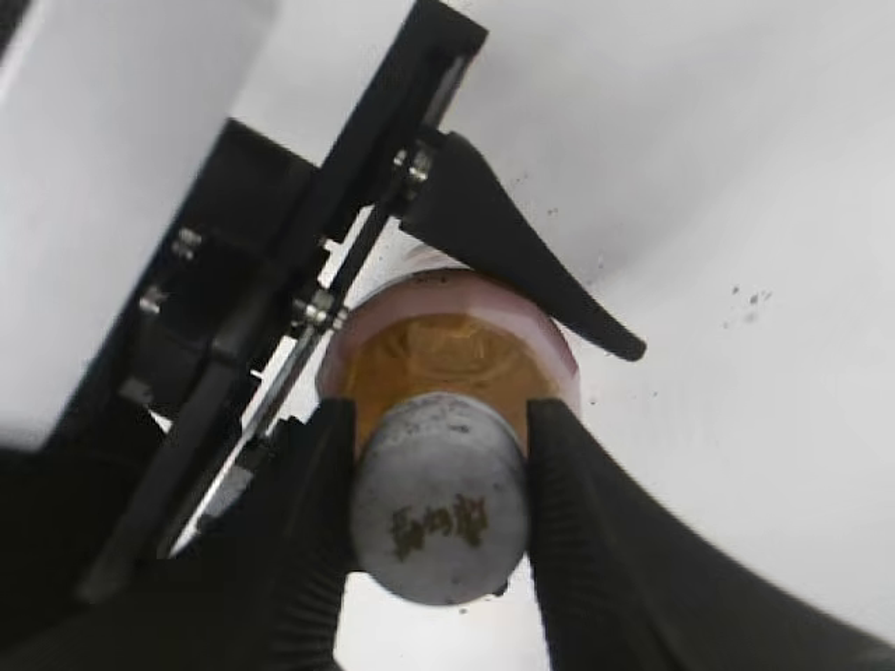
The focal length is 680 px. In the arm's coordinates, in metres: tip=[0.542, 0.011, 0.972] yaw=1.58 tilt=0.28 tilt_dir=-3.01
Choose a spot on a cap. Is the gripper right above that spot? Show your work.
Cap: pixel (437, 519)
Where the gripper would land: (444, 454)
Offset right in the picture ≈ -0.001 m
Offset up in the picture ≈ -0.002 m
Picture right, in the arm's axes = (cos(yaw), sin(yaw)) = (cos(1.58), sin(1.58)) = (-0.009, 1.000)
Picture up, in the arm's axes = (-sin(yaw), cos(yaw)) = (-1.000, -0.009)
Move = offset right × picture right + offset up × picture up = -0.001 × (-0.009, 1.000) + (-0.002) × (-1.000, -0.009) = (0.002, -0.001) m
New position = tip + move = (0.542, 0.011) + (0.002, -0.001) = (0.544, 0.010) m
Length of the move = √(0.002² + (-0.001)²) = 0.002 m
Lined up (within 0.02 m)? 0.002 < 0.02, so yes
